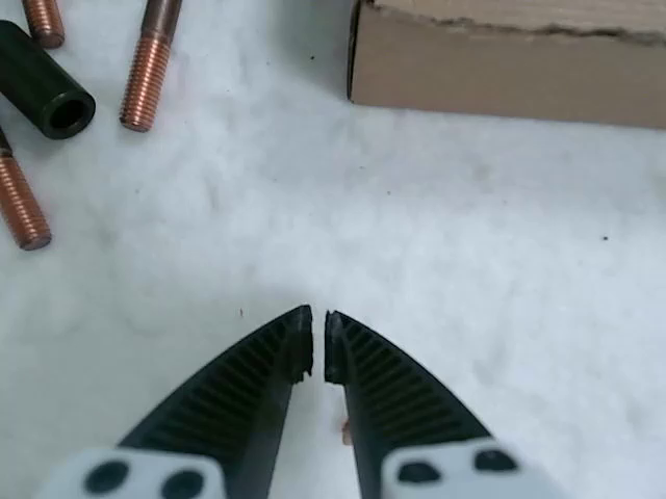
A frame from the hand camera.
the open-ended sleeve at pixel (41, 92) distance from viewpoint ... 13.8 centimetres.
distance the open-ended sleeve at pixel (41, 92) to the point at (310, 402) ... 12.2 centimetres.
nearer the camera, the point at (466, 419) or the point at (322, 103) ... The point at (466, 419).
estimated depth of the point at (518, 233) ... 15.5 centimetres.
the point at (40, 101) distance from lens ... 13.7 centimetres.
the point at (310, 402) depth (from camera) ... 14.5 centimetres.
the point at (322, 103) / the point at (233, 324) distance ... 7.8 centimetres.
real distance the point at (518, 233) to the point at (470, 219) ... 1.6 centimetres.
